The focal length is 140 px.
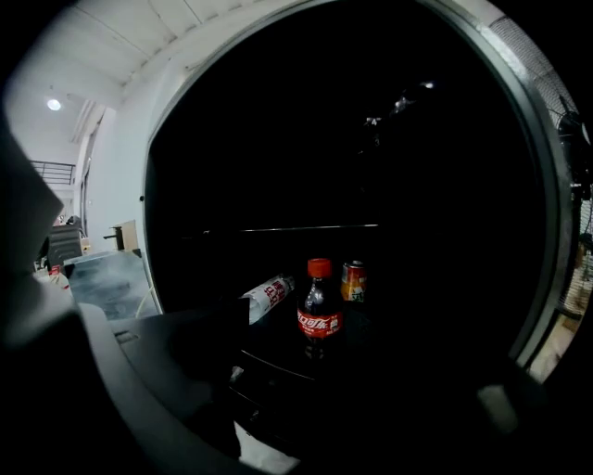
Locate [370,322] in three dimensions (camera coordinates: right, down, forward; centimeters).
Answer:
(3.9, 4.5, 5.9)

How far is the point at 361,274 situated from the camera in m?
0.269

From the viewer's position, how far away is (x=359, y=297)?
27.3cm

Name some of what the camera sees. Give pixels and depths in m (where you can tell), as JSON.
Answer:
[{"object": "white label", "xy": [270, 295], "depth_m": 0.302}, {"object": "soda bottle", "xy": [319, 312]}, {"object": "orange can", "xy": [352, 279], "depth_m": 0.276}]

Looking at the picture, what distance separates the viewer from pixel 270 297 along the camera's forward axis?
299 mm

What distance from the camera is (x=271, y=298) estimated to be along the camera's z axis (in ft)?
0.990

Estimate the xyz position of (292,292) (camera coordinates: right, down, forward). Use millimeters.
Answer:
(-4, 171, 388)

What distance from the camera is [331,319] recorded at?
0.137 meters

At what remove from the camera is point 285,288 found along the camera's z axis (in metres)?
0.353

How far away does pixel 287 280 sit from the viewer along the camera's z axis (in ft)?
1.223

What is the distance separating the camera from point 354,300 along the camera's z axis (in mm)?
275
